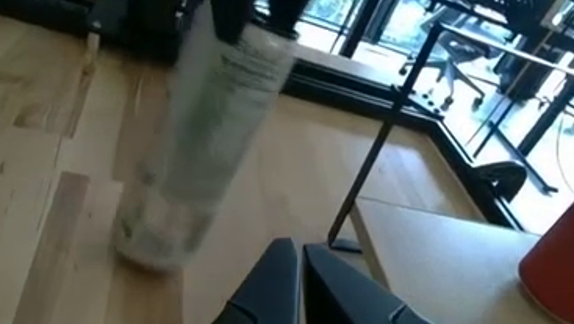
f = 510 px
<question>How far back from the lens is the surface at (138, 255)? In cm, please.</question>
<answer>29.4 cm.</answer>
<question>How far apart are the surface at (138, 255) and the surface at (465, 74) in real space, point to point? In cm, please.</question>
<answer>365.3 cm.</answer>
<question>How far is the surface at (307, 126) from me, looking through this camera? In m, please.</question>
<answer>0.549 m.</answer>
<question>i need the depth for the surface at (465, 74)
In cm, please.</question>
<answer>362.7 cm.</answer>
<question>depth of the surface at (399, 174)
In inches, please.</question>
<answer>21.2 in.</answer>
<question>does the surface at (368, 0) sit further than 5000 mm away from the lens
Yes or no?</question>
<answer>No.</answer>
